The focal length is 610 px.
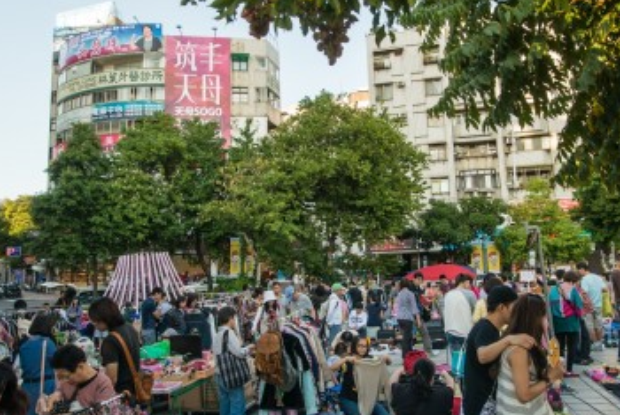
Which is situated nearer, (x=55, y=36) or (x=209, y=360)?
(x=209, y=360)

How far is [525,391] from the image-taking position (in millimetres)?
3887

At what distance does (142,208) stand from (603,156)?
27.4 m

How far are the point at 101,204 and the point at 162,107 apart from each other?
17.0 m

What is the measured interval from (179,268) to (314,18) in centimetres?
4659

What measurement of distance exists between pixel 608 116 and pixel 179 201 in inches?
1077

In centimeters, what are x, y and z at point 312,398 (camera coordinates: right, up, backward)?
(3, -224, -726)

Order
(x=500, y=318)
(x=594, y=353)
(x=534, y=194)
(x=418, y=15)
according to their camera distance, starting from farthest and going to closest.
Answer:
(x=534, y=194) → (x=594, y=353) → (x=418, y=15) → (x=500, y=318)

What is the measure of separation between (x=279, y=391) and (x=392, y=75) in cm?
4366

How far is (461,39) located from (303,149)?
880 inches

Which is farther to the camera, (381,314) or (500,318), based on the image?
(381,314)

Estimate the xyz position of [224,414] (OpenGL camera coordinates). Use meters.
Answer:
(-0.99, -2.38, -7.16)

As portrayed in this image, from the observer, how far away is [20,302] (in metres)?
13.5

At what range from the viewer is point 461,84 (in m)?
5.76

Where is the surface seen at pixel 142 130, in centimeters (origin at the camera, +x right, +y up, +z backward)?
(-866, 400, -3193)

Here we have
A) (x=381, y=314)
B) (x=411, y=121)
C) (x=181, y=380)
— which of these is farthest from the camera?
(x=411, y=121)

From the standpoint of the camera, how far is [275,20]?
3273 mm

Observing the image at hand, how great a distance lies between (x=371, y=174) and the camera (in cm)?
2840

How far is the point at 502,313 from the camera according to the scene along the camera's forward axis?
478 centimetres

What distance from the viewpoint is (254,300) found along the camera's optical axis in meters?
18.0

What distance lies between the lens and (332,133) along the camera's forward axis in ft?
94.8

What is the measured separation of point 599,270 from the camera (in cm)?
3872

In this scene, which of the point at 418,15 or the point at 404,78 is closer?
the point at 418,15
